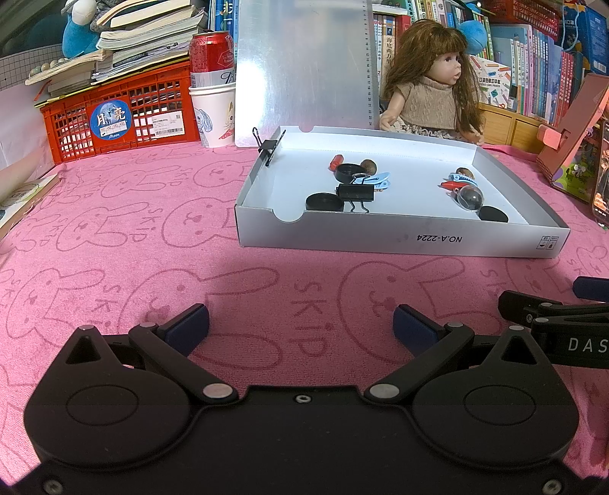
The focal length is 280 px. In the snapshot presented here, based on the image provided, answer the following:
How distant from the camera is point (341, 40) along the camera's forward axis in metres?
0.38

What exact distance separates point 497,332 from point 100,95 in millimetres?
638

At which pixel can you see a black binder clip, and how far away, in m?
[356, 193], 0.256 m

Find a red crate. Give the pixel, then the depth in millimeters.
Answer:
(114, 114), 406 millimeters

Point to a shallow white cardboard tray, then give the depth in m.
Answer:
(400,240), 0.195 m

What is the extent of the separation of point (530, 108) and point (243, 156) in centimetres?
64.6

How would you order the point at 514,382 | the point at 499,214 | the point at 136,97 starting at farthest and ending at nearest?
the point at 136,97, the point at 499,214, the point at 514,382

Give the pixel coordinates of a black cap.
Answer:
[348, 171]

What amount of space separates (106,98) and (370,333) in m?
0.56

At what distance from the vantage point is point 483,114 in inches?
17.61

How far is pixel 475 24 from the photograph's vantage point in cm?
35.3

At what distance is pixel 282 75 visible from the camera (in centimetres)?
38.1

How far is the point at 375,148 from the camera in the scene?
369 mm

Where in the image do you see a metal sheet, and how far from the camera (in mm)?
(305,69), 384 mm

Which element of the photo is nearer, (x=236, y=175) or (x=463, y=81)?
(x=236, y=175)

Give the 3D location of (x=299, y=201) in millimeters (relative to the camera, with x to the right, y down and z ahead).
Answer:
(-3, -35, 259)

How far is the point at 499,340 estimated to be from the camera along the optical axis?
7.0 centimetres

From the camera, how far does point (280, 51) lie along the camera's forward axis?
0.37m

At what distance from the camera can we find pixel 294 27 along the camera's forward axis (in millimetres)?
363

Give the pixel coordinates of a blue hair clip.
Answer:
[377, 181]

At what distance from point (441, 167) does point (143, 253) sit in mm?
363

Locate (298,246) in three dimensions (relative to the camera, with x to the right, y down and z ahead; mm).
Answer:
(-3, 5, 204)
